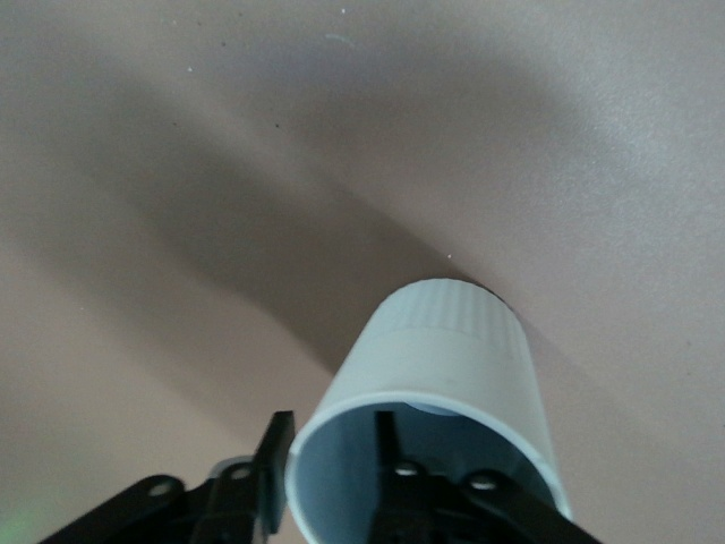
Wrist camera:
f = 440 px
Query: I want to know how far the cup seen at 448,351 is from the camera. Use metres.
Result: I'd say 0.138 metres.
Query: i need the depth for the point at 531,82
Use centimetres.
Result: That's 16.1 centimetres.
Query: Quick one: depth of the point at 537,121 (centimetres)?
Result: The depth is 16.5 centimetres.
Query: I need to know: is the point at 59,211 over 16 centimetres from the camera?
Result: Yes.
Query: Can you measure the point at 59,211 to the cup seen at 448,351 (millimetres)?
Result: The distance is about 222 millimetres.
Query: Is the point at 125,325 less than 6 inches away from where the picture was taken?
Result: No.
